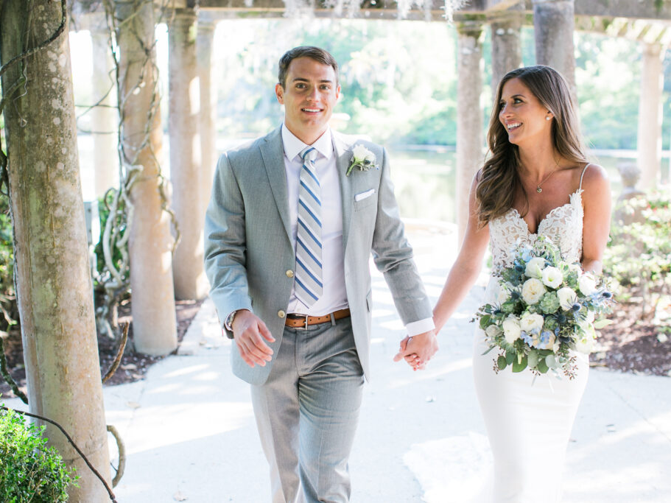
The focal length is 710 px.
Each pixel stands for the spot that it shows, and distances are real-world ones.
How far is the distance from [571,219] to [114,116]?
11293mm

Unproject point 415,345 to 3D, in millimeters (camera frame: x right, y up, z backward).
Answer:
(358, -425, -3199)

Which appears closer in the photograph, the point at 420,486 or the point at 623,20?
the point at 420,486

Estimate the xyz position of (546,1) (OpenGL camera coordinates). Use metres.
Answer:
(1.81, 2.15, -6.09)

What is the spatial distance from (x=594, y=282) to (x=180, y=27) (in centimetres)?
685

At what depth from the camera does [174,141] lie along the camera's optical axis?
8732 mm

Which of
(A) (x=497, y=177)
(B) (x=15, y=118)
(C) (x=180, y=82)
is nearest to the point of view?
(B) (x=15, y=118)

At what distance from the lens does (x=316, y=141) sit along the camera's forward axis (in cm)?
313

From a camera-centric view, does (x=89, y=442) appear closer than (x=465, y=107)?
Yes

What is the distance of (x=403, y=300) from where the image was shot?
3216mm

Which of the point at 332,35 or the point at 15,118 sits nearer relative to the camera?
the point at 15,118

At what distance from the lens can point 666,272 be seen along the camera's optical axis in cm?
855

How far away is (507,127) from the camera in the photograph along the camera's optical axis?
11.3ft

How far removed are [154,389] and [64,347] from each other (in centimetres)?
305

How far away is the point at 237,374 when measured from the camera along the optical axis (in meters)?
3.15

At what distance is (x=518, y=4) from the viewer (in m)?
8.71

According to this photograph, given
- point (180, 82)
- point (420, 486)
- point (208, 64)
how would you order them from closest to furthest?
point (420, 486), point (180, 82), point (208, 64)

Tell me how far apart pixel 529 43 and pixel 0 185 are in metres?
41.5

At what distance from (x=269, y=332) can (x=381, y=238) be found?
0.70 meters

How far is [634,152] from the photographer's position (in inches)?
1575

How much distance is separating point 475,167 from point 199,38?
4.32 metres

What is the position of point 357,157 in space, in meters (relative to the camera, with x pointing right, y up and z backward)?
(0.10, 0.41, -3.08)

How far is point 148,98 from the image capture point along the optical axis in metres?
6.75
